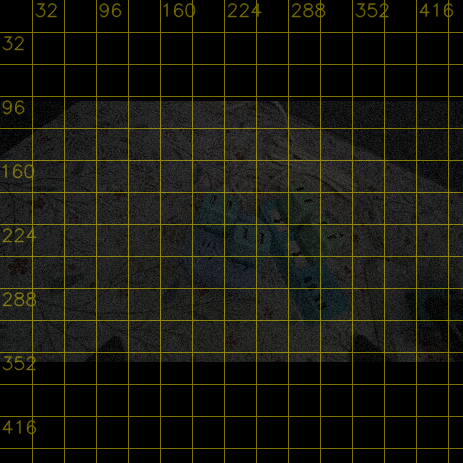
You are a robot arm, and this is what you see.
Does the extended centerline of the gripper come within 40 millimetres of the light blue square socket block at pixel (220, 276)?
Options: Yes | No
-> No
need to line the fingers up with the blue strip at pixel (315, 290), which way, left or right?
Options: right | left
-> right
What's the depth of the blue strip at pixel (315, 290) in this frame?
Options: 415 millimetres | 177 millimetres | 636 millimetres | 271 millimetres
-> 271 millimetres
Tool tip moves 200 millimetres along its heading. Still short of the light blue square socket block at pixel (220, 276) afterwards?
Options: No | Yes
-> No
